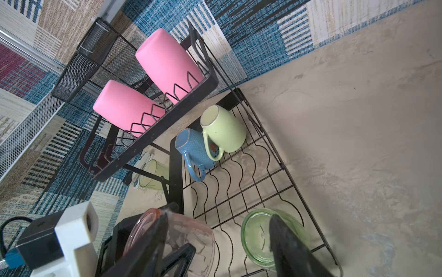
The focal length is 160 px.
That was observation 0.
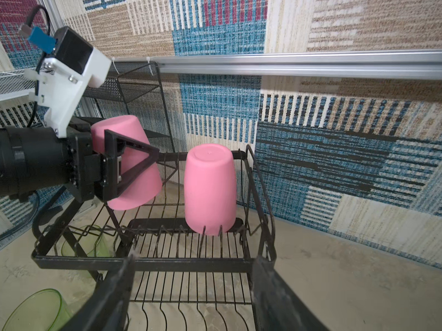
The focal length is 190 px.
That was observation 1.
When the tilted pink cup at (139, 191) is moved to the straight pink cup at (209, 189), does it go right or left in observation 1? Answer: Right.
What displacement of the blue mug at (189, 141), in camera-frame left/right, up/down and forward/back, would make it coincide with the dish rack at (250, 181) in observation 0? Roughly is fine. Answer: Right 14 cm; down 8 cm; back 1 cm.
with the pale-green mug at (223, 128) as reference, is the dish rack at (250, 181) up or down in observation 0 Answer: Down.
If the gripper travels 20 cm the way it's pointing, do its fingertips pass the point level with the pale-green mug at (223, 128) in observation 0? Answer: No.
